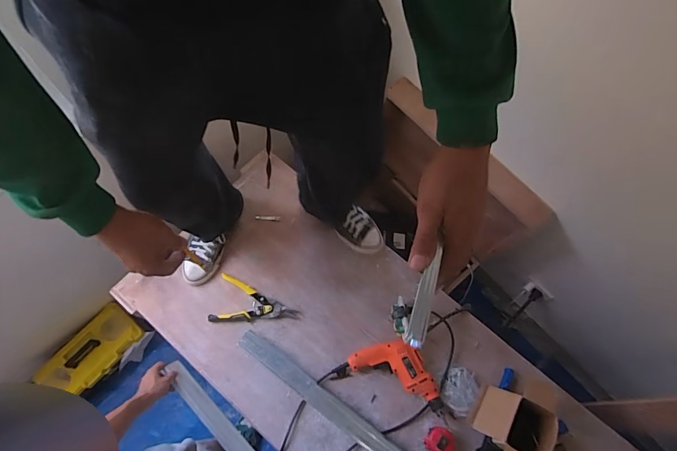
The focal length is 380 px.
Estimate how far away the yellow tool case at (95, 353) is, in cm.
149.6
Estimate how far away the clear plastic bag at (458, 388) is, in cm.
99.7
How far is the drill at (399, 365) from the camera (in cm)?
101.1
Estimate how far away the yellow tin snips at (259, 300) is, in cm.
107.4
